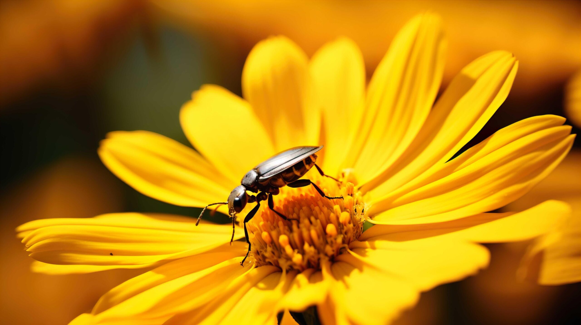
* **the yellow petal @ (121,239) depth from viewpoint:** 0.053 m
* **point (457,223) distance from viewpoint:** 0.046 m
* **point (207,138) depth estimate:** 0.066 m
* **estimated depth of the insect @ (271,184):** 0.055 m
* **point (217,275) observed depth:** 0.051 m
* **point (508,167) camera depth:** 0.044 m
